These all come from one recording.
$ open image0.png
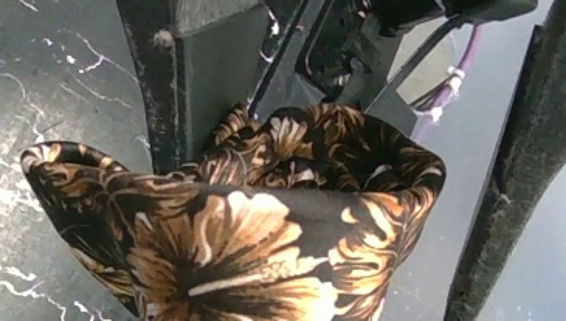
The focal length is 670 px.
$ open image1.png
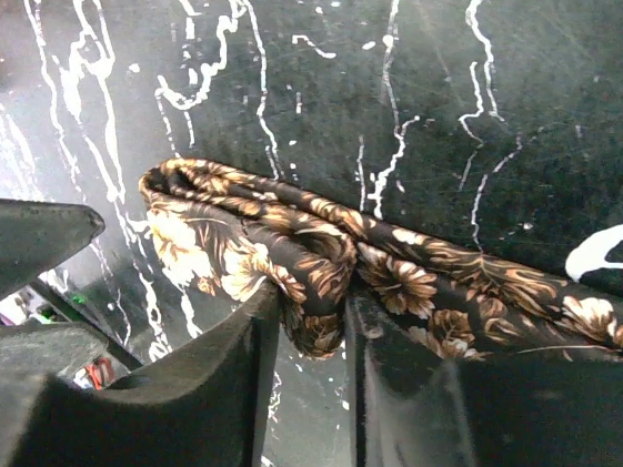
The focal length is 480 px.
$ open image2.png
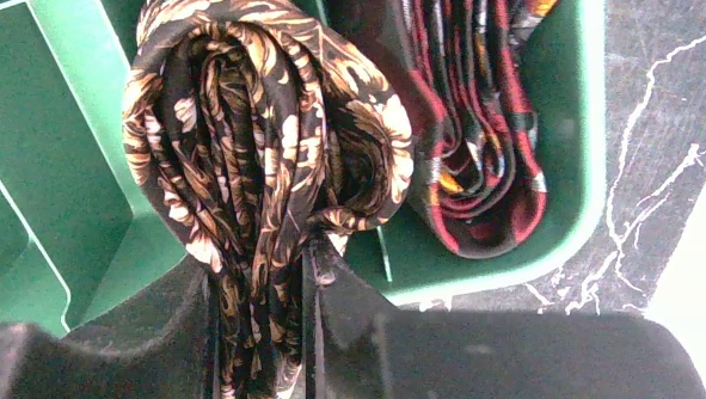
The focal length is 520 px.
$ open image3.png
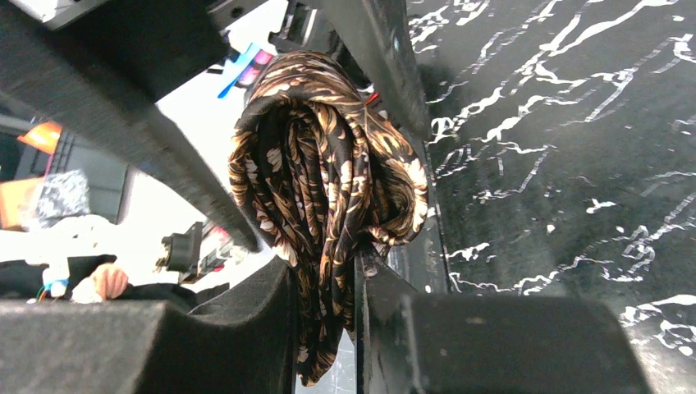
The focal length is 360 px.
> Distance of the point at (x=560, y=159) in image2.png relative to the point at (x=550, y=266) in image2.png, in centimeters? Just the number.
3.3
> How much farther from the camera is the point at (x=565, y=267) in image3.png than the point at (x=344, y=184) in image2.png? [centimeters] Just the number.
12.7
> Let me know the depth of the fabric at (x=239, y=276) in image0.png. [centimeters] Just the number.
7.7
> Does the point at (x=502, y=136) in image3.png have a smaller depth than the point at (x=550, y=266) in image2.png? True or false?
false
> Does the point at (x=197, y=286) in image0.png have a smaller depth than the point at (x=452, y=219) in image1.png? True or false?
true
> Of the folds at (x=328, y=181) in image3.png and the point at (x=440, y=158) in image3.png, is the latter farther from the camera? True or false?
true
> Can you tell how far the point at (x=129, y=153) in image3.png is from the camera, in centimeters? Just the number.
10.0
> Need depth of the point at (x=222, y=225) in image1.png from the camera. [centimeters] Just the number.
14.4
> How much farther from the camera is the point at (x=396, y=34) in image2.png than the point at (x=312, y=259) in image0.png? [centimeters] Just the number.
4.8
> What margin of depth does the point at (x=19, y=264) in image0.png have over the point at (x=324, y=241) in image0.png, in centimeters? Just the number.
23.2
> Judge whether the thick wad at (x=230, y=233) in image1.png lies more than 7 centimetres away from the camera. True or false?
true
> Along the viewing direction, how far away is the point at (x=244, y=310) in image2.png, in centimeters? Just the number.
11.6
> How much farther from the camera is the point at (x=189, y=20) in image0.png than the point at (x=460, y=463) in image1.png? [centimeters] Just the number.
9.0
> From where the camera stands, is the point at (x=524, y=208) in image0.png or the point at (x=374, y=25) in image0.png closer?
point at (x=524, y=208) in image0.png
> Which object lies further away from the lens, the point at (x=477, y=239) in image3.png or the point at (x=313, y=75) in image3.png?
point at (x=477, y=239) in image3.png
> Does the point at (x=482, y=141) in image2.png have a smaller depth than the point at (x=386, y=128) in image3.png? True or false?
false
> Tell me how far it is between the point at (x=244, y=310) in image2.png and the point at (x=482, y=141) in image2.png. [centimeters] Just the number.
10.2
